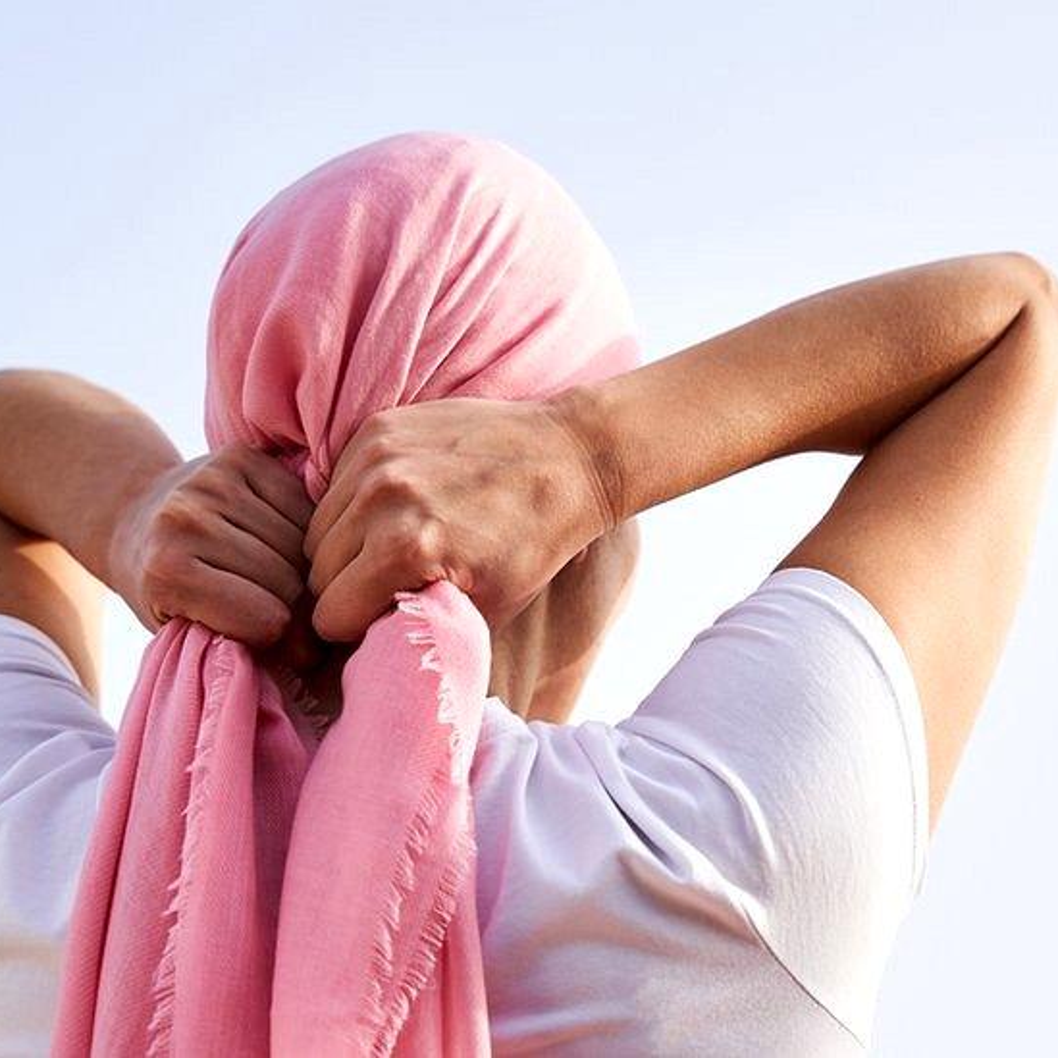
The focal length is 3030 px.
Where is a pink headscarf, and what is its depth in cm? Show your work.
Position in the image: (211, 735)
Edge pixels: (234, 1051), (457, 141)
Size in the image = √((457 − 234)² + (1051 − 141)²) = 937 px
Physical size ≈ 39.7 cm
Depth = focal length × physical size / size in the image = 3030 × 39.7 / 937 = 128.4 cm
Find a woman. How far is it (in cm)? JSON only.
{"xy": [540, 532], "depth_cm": 133.5}
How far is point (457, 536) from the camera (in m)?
1.305
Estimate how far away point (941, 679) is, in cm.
133.1
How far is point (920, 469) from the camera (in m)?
1.396
